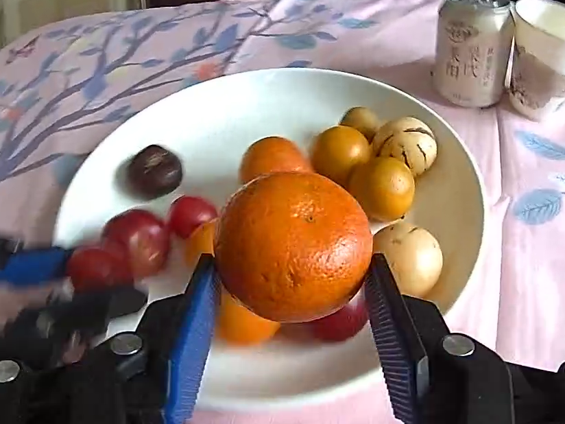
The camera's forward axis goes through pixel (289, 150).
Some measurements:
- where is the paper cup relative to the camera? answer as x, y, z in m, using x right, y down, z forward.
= (0.190, -0.087, 0.255)
